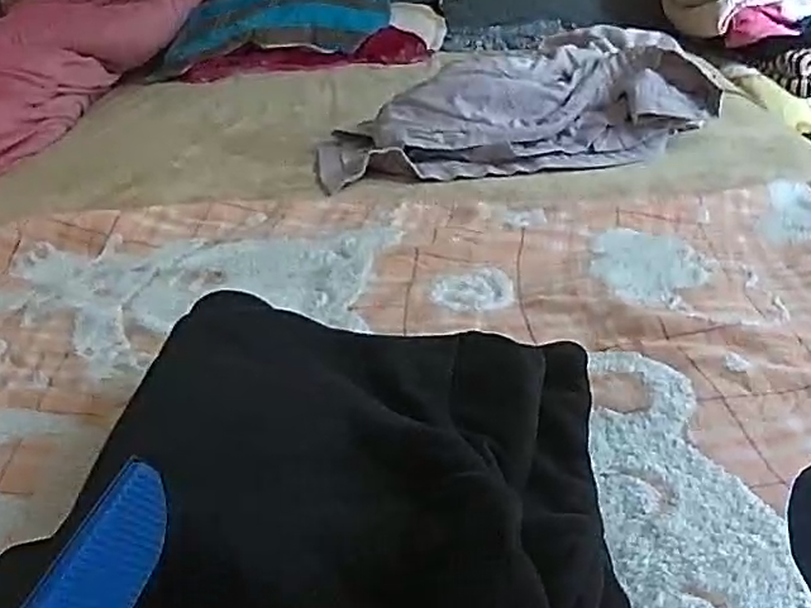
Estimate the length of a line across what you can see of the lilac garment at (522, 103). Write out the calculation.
True span ≈ 43.1 cm
Edges: (374, 118), (720, 85)
Span in the image = sqrt((720 - 374)^2 + (118 - 85)^2) = 348 px
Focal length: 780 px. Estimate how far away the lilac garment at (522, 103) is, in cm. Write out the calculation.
Distance from the camera = focal length * true span / span in the image = 780 * 43.1 / 348 = 96.6 cm
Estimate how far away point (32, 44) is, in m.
1.350
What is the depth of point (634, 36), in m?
1.094
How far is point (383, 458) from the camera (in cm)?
29.0
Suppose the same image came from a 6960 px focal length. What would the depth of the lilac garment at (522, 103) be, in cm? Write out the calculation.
Distance from the camera = focal length * true span / span in the image = 6960 * 43.1 / 348 = 862.0 cm
